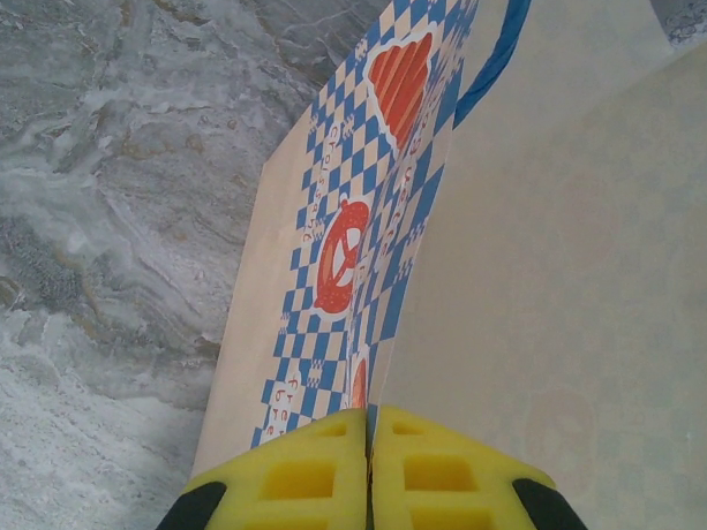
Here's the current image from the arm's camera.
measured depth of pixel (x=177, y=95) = 34.8 cm
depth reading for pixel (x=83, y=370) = 29.3 cm
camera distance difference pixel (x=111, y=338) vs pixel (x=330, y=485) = 23.3 cm
